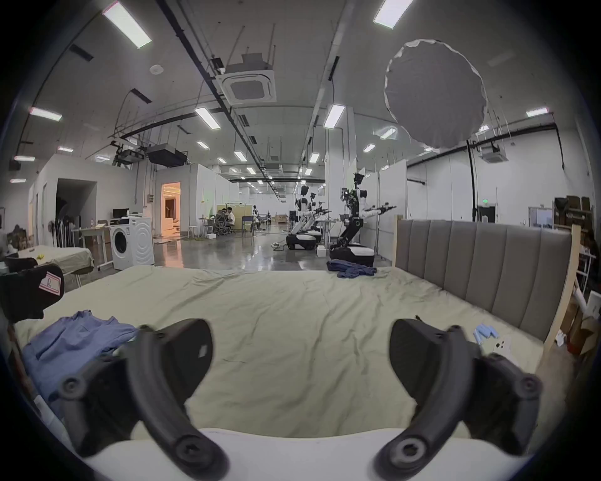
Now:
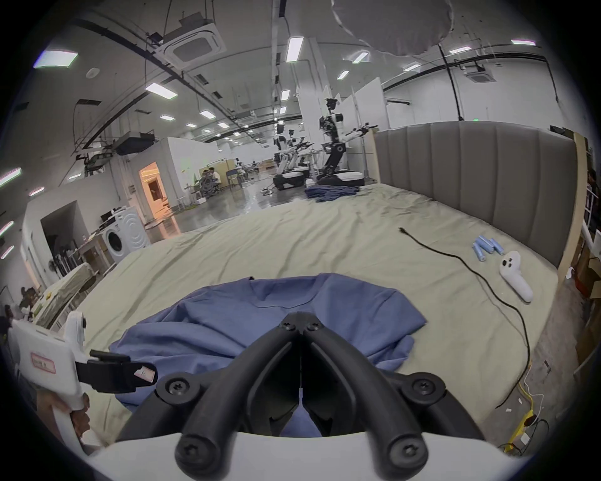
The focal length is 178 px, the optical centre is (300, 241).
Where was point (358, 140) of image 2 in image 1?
[375, 217]
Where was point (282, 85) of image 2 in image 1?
[314, 148]
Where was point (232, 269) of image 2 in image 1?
[265, 328]
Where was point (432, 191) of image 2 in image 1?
[443, 282]
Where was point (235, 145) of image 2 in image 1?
[255, 192]
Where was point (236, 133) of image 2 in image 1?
[259, 181]
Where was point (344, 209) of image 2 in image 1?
[365, 290]
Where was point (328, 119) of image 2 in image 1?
[352, 193]
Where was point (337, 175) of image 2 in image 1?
[350, 248]
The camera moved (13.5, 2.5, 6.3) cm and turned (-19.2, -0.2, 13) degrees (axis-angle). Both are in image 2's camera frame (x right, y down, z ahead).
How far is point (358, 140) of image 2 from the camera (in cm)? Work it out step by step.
In image 1: (375, 217)
Lens distortion: too large to triangulate
Estimated depth ≈ 308.1 cm
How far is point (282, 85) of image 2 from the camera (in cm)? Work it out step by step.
In image 1: (314, 148)
Lens distortion: too large to triangulate
Estimated depth ≈ 519.3 cm
